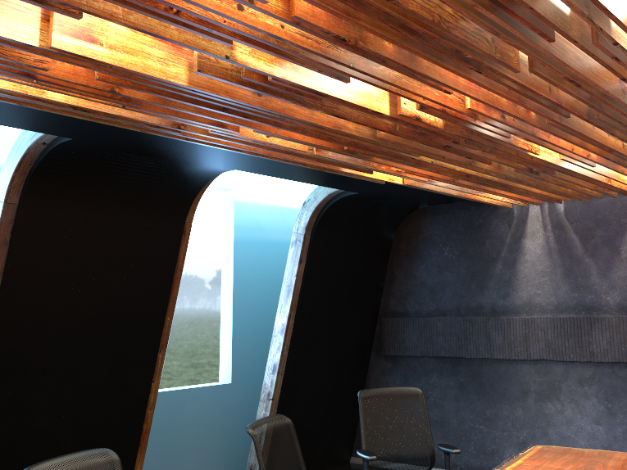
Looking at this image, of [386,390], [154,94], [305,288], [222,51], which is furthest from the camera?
[305,288]

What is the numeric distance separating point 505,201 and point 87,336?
4237mm

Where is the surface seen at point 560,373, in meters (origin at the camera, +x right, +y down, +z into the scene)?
(2.57, 1.43, 7.59)

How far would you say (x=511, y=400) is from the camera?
26.0 ft

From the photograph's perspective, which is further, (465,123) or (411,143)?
(411,143)

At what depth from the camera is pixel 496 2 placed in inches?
96.6

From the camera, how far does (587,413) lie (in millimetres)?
7388

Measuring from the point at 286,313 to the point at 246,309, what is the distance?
0.98 metres

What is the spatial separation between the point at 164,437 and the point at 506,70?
5809 millimetres

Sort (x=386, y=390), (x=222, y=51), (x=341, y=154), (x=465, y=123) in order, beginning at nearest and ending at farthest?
(x=222, y=51)
(x=465, y=123)
(x=341, y=154)
(x=386, y=390)

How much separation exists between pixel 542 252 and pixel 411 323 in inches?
73.6

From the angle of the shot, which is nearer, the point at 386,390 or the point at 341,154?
the point at 341,154

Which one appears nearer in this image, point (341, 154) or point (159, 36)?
point (159, 36)

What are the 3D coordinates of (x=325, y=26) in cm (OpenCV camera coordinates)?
(5, -80, 270)

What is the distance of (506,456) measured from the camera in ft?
26.0

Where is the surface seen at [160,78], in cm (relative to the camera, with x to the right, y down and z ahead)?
(-71, -73, 330)

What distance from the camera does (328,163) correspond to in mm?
5327

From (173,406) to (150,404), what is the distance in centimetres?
117

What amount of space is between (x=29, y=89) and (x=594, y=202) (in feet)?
19.1

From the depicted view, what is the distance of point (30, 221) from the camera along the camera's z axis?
5473 mm

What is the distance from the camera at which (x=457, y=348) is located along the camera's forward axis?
8.35m

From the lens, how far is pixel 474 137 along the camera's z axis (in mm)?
4615

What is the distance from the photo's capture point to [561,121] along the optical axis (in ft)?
13.6
